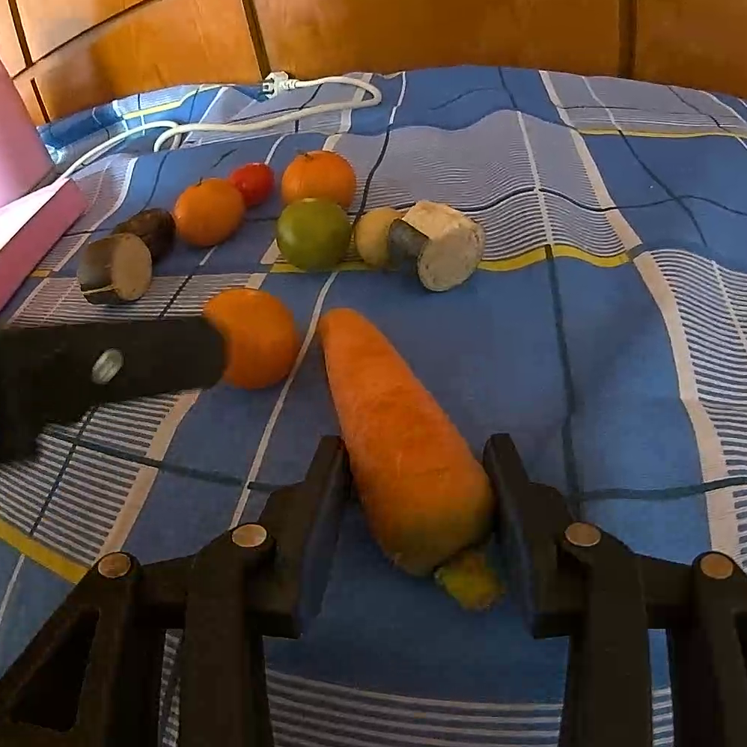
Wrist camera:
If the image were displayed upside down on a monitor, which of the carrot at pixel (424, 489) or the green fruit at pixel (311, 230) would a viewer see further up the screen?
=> the carrot
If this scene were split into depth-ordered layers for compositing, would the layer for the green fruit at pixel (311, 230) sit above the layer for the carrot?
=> no
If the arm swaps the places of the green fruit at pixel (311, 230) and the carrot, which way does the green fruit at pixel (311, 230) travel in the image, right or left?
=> right
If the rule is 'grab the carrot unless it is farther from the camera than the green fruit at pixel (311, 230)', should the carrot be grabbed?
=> yes
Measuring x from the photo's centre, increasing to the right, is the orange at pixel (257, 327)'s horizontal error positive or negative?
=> negative
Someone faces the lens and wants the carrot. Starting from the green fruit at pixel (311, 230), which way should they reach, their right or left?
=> left
